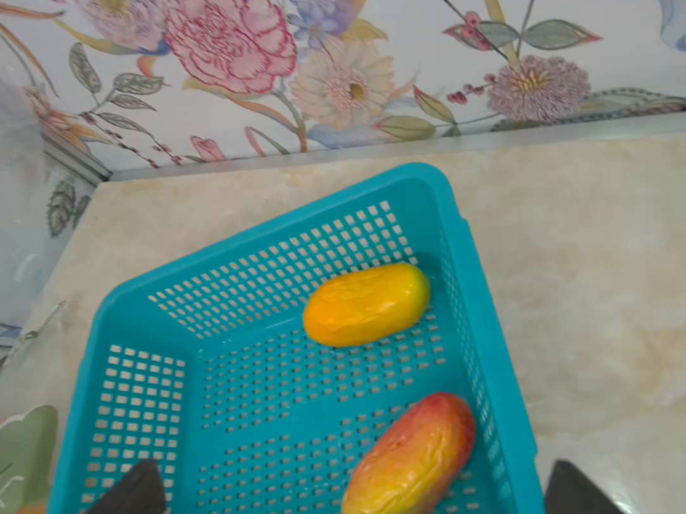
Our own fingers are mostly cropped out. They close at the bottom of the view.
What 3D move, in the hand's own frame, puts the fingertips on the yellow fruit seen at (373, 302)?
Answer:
right: 0.7 cm, down: 10.2 cm, forward: 22.7 cm
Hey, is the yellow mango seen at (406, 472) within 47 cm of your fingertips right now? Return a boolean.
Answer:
true
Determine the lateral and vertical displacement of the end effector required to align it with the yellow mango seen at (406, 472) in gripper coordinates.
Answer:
right: 2.8 cm, down: 15.8 cm
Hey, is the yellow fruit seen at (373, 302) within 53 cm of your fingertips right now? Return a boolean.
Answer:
true
